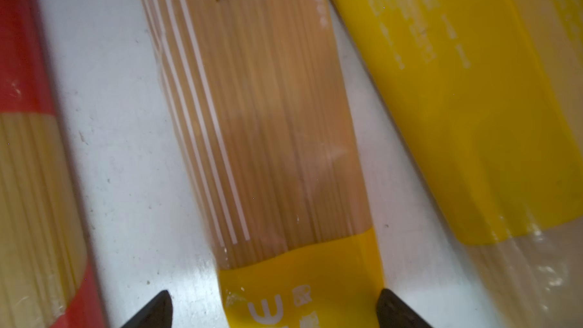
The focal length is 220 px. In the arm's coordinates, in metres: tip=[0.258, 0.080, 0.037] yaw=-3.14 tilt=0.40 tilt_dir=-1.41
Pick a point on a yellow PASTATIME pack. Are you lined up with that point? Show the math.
Yellow PASTATIME pack: at (299, 302)
Spot straight below the gripper: (275, 302)
Offset right in the picture ≈ 0.011 m
Offset up in the picture ≈ 0.002 m
Picture right, in the arm's axes = (cos(yaw), sin(yaw)) = (cos(-3.14), sin(-3.14)) = (-1.000, -0.002)
Picture up, in the arm's axes = (-sin(yaw), cos(yaw)) = (0.002, -1.000)
Move = offset right · picture right + offset up · picture up = 0.011 · (-1.000, -0.002) + 0.002 · (0.002, -1.000) = (-0.011, -0.002) m
New position = tip + move = (0.258, 0.080) + (-0.011, -0.002) = (0.247, 0.078) m
Distance to move = √((-0.011)² + (-0.002)²) = 0.011 m
Lined up (within 0.02 m)? 0.011 < 0.02, so yes
